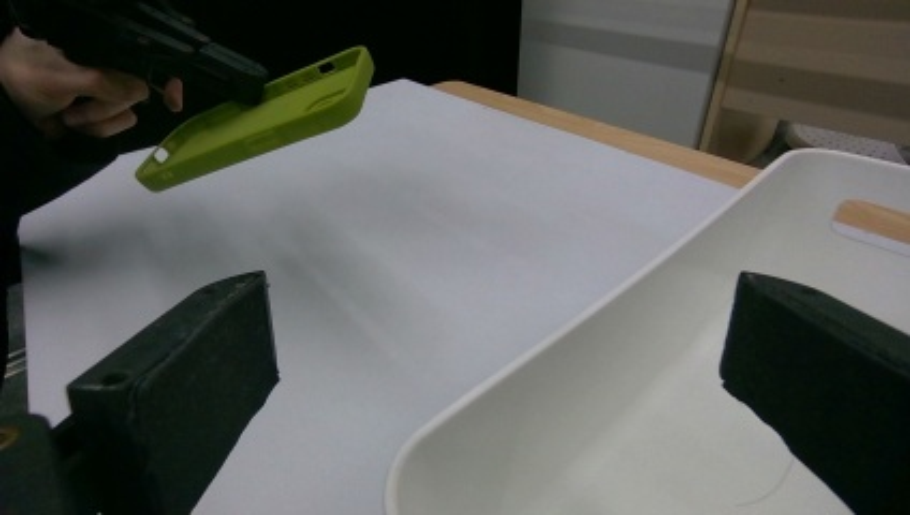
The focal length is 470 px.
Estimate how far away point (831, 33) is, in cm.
111.7
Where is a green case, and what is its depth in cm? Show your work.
Pixel: (292, 95)
Edges: (135, 175), (371, 76)
Size in the image = sqrt((371 - 135)**2 + (175 - 76)**2) = 256 px
True size ~ 15.5 cm
Distance = focal length * true size / size in the image = 470 * 15.5 / 256 = 28.5 cm
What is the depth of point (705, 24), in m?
1.28
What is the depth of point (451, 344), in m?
0.27
